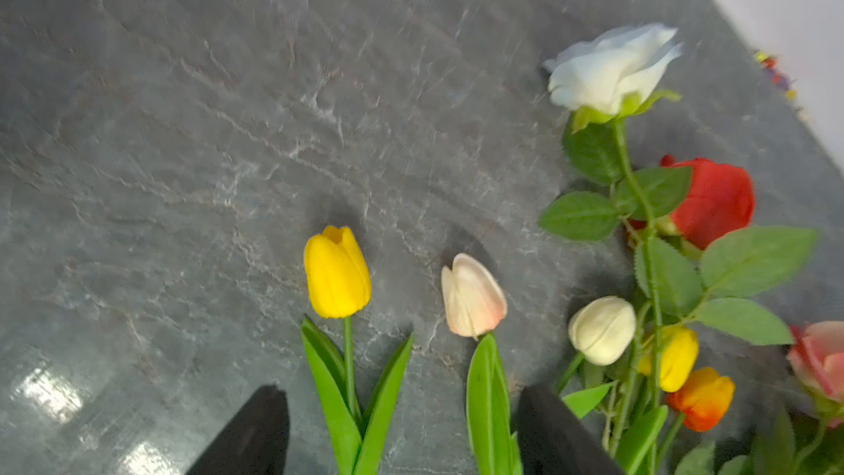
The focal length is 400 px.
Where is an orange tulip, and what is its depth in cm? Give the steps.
Pixel: (705, 396)
Opposite edges: (685, 415), (728, 376)
Span in pixels = √((728 - 685)² + (415 - 376)²) = 58 px
True span ≈ 4.3 cm
Depth = focal length × true span / span in pixels = 400 × 4.3 / 58 = 29.7 cm
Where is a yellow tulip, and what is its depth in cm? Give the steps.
Pixel: (335, 265)
Opposite edges: (307, 276), (367, 267)
Span in pixels = √((367 - 307)² + (276 - 267)²) = 61 px
True span ≈ 3.2 cm
Depth = focal length × true span / span in pixels = 400 × 3.2 / 61 = 21.0 cm
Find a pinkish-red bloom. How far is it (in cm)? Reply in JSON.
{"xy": [843, 361], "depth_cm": 30.9}
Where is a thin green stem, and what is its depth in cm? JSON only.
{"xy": [351, 386], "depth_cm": 22.4}
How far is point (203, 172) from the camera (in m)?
0.223
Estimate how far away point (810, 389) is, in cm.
32.7
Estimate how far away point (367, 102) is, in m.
0.255
